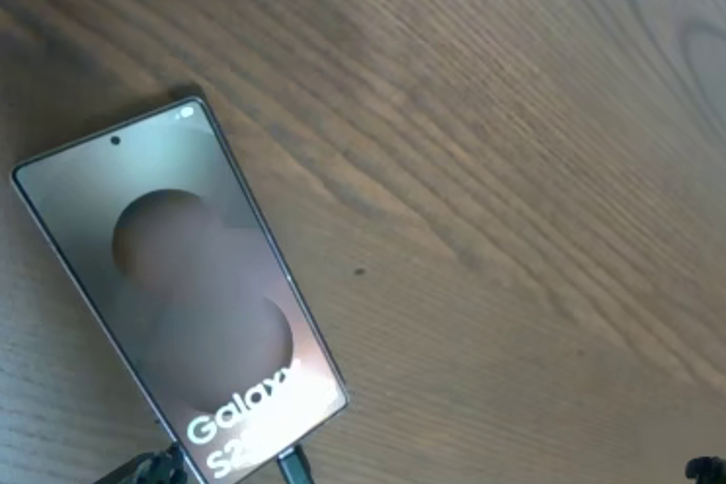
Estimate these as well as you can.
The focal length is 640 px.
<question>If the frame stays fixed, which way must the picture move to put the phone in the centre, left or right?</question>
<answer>right</answer>
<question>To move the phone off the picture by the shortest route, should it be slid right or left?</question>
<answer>left</answer>
